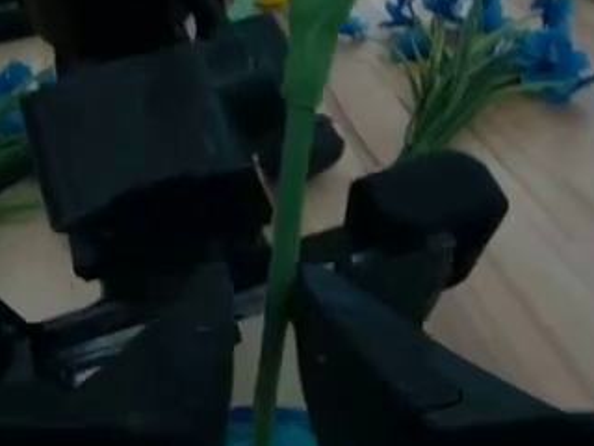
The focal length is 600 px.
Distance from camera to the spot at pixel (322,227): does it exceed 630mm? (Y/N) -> N.
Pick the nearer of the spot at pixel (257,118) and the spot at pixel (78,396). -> The spot at pixel (78,396).
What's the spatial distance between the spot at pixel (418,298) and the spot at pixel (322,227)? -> 137mm.
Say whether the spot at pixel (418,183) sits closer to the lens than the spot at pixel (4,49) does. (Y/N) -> Y.
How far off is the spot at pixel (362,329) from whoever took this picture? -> 80mm.
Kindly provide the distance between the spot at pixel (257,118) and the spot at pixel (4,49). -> 399mm.
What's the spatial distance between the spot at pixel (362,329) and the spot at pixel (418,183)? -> 101mm.
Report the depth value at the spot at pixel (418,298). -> 177mm.
